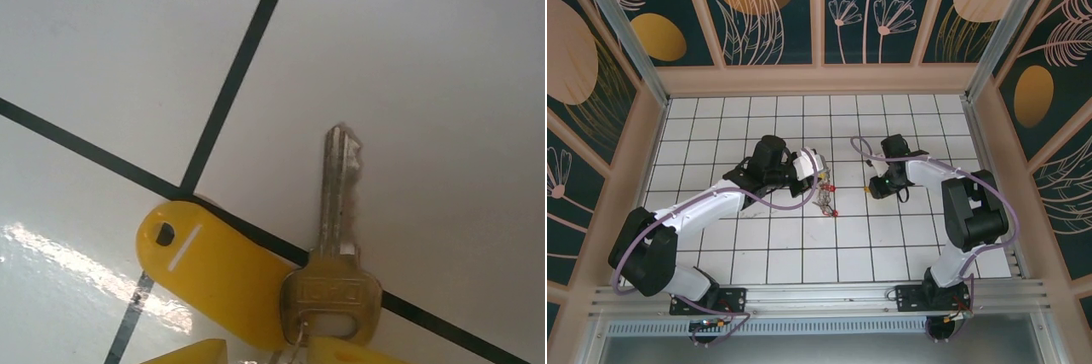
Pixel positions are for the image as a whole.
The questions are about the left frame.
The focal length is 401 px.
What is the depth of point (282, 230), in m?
0.10
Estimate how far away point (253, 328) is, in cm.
10.0
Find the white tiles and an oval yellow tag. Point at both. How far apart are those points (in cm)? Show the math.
White tiles: at (462, 75), depth ≈ 8.5 cm
Oval yellow tag: at (206, 276), depth ≈ 9.9 cm
Offset across the image ≈ 7.2 cm
Depth offset = 9.9 − 8.5 = 1.4 cm
Total distance = √(offset across the image² + depth offset²) = √(7.2² + 1.4²) = 7.3 cm
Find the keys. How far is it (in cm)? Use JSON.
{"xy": [332, 267], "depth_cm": 9.5}
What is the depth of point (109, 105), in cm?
9.7
